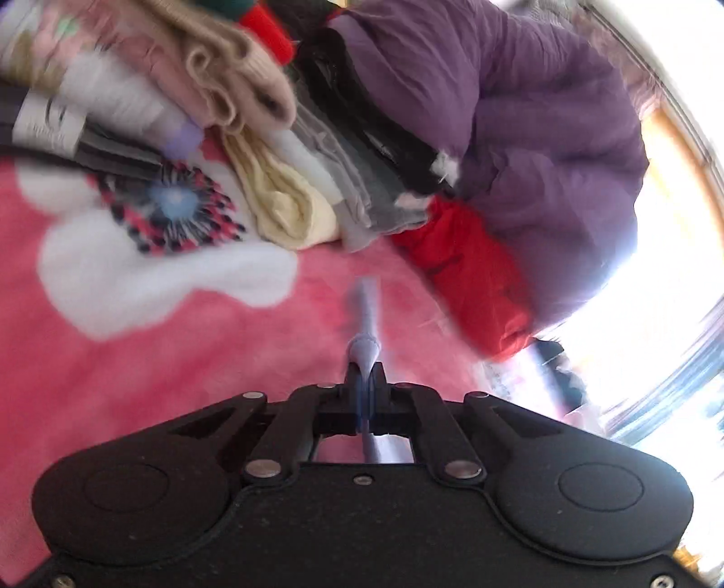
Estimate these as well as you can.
Input: Tell me how far it is between the spot at column 336, row 362 and the spot at column 390, row 252. Answer in millimetres.
Output: 268 mm
Input: please estimate depth for the spot at column 288, row 19
Answer in millimetres.
Output: 470 mm
Input: Is it more than 600 mm from the camera to the spot at column 300, row 291?
Output: No
Input: Is the spot at column 324, row 83 more remote from the camera than the spot at column 123, row 323?
Output: Yes
Input: Please tell me the depth of the spot at column 531, row 305 as seen from the camera. Answer in millimetres.
Output: 595 mm
Input: Give me the range from the camera to the spot at column 336, row 362. Answer in millimetres.
Output: 250 mm
Input: How far does the spot at column 390, row 252 lie from the point of view of this shot? Answer in millimetres.
Output: 487 mm
